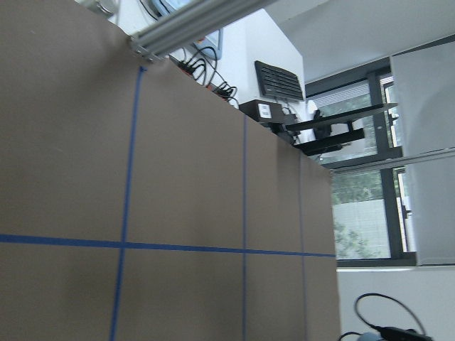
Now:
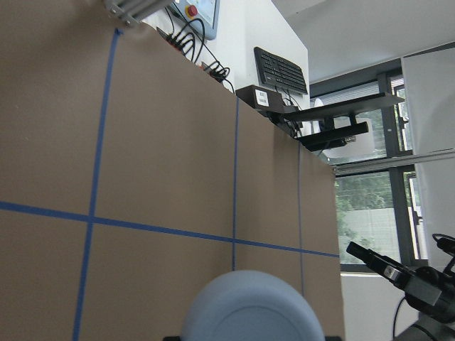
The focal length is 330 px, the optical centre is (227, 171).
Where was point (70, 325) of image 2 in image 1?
out of view
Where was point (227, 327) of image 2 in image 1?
out of view
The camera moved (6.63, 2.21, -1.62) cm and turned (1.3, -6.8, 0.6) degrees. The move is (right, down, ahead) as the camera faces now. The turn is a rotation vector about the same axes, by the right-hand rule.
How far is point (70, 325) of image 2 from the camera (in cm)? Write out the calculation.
Match in image 1: out of view, so can't triangulate
Depth by eye ≈ 45.9 cm
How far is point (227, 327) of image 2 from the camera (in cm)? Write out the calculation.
Match in image 1: out of view, so can't triangulate
Depth by eye ≈ 15.3 cm
